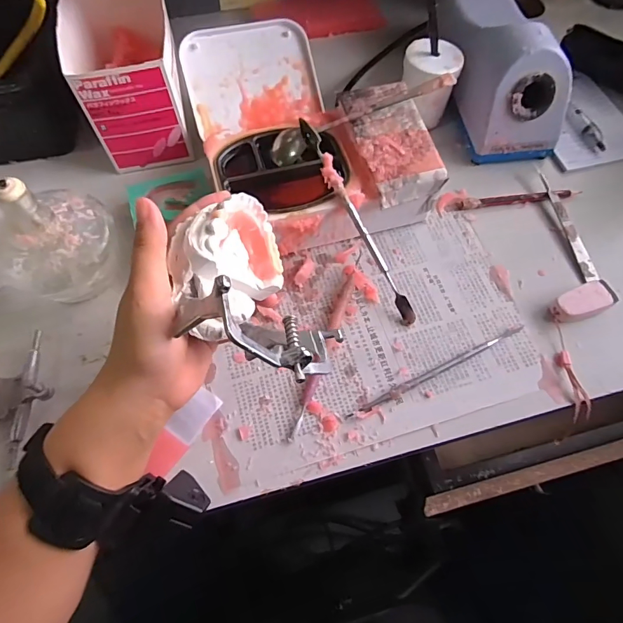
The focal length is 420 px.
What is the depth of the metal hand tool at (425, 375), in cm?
33.4
